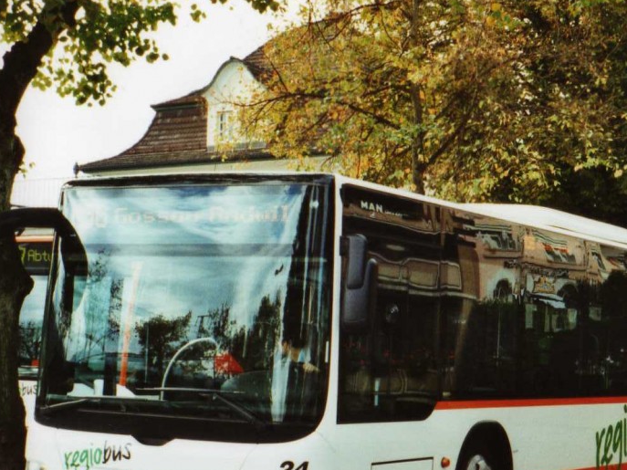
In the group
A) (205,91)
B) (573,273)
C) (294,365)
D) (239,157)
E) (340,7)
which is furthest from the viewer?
(205,91)

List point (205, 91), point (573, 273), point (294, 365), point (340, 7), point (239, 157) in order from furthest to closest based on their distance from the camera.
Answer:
point (205, 91) > point (239, 157) > point (340, 7) > point (573, 273) > point (294, 365)

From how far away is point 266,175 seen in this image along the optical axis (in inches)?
342

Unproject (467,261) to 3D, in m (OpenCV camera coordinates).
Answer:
(1.31, 0.22, 10.20)

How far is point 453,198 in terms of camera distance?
21.1 meters

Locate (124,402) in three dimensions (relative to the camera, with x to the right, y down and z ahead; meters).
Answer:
(-1.35, 1.19, 8.67)

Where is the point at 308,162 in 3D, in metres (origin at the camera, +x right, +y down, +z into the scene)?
(-0.11, -1.44, 24.21)

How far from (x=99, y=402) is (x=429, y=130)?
36.7 ft

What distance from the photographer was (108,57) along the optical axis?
12.9m

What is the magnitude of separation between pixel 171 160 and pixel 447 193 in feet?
88.9

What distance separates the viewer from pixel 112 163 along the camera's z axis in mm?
50071

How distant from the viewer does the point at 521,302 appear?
36.1ft

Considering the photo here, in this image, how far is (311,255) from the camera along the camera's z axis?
8.41 metres

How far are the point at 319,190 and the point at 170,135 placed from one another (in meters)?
40.3

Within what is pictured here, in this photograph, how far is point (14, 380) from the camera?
10800mm

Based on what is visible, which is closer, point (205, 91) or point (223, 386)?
point (223, 386)

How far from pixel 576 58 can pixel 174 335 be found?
593 inches

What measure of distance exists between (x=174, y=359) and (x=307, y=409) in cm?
104

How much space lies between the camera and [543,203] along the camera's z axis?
26.1 m

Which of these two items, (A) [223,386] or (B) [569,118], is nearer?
(A) [223,386]

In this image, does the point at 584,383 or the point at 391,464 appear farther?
the point at 584,383

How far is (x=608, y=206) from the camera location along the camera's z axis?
26318 mm

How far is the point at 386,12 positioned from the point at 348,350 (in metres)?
11.9
